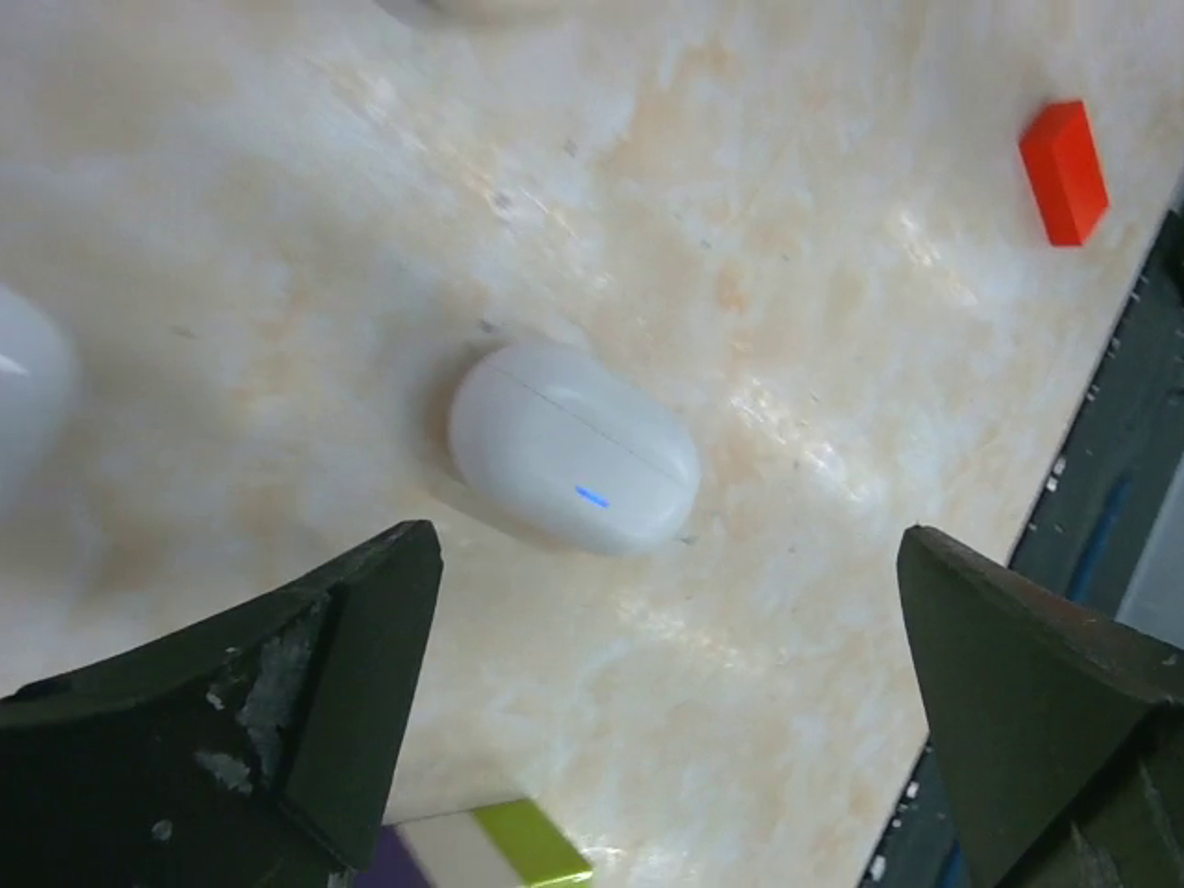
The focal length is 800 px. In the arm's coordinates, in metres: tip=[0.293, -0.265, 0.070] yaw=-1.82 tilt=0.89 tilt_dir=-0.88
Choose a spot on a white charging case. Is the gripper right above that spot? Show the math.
White charging case: at (576, 452)
Going straight down, the gripper lands at: (567, 506)
Gap right in the picture ≈ 0.002 m
Gap up in the picture ≈ 0.012 m
Picture right, in the arm's axes = (cos(yaw), sin(yaw)) = (cos(-1.82), sin(-1.82)) = (-0.247, -0.969)
Picture up, in the arm's axes = (-sin(yaw), cos(yaw)) = (0.969, -0.247)
Move = gap right × picture right + gap up × picture up = 0.002 × (-0.247, -0.969) + 0.012 × (0.969, -0.247) = (0.011, -0.005) m
New position = tip + move = (0.293, -0.265) + (0.011, -0.005) = (0.304, -0.270) m
Length of the move = √(0.011² + (-0.005)²) = 0.012 m
Lined up (within 0.02 m)? 0.012 < 0.02, so yes
